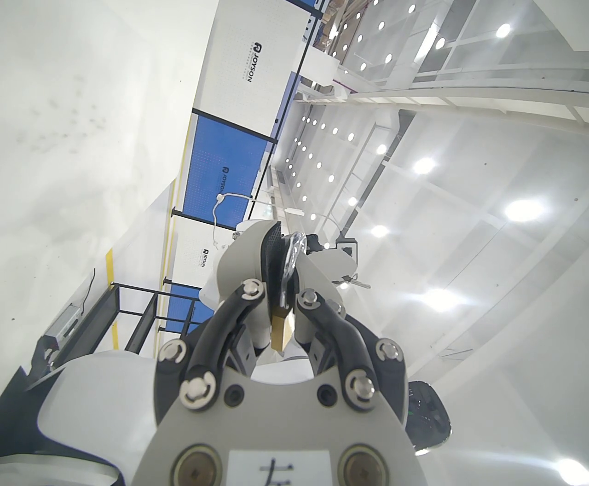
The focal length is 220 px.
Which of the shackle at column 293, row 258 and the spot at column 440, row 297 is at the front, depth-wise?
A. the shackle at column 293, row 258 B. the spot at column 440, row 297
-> A
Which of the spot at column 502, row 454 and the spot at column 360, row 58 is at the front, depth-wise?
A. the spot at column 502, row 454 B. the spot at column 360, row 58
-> A
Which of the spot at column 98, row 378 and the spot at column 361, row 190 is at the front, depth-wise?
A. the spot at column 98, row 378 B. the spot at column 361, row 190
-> A
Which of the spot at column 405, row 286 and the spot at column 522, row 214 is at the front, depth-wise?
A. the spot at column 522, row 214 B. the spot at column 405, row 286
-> A
